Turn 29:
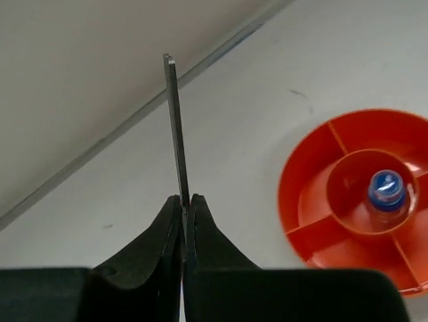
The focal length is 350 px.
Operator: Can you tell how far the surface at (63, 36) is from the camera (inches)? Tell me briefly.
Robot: Close to 15.7 inches.
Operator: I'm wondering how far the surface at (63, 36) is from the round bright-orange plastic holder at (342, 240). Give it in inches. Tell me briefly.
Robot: About 14.6 inches.
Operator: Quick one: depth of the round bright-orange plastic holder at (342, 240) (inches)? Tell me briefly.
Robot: Maybe 12.3 inches.
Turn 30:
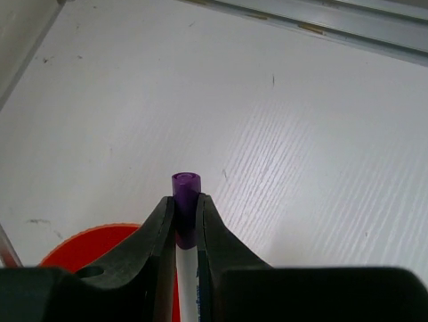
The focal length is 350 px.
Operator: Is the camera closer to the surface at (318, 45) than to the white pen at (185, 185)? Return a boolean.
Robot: false
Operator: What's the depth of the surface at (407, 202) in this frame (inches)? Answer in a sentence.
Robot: I'd say 10.1 inches.
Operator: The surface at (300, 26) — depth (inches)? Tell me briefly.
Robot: 13.2 inches from the camera.
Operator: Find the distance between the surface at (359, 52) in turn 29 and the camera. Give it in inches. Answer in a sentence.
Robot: I'd estimate 16.4 inches.
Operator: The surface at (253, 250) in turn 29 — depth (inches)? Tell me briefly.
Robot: About 15.9 inches.
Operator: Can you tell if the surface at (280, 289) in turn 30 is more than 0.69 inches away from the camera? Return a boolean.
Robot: true
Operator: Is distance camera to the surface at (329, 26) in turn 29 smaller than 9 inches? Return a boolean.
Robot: false
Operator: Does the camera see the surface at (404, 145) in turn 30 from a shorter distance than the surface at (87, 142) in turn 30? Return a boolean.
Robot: true
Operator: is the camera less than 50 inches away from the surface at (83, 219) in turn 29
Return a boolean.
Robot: true
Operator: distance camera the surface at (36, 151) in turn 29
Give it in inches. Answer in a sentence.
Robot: The camera is 21.0 inches from the surface at (36, 151) in turn 29.
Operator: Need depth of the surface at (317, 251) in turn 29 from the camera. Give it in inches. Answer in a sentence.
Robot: Its depth is about 12.3 inches.
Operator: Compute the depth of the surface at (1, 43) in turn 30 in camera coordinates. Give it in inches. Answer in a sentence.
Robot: The camera is 15.3 inches from the surface at (1, 43) in turn 30.
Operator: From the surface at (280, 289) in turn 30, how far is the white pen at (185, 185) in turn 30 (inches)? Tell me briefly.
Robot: Looks like 4.1 inches.
